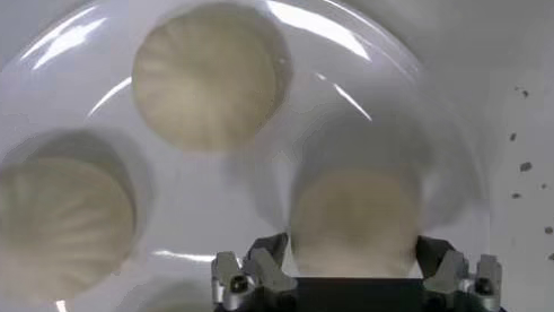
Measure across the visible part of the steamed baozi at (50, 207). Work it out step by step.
Physical size ≈ 7.3 cm
Edge pixels: (50, 158), (50, 300)
Size in pixels = 300 − 158 = 142 px
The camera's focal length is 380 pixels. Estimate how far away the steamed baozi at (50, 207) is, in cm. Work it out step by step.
Depth = focal length × physical size ÷ size in pixels = 380 × 7.3 ÷ 142 = 19.5 cm
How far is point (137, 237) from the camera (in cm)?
23.2
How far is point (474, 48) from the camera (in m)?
0.251
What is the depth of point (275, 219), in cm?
23.7
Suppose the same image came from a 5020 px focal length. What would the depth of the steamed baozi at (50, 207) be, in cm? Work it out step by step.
Depth = focal length × physical size ÷ size in pixels = 5020 × 7.3 ÷ 142 = 258.1 cm
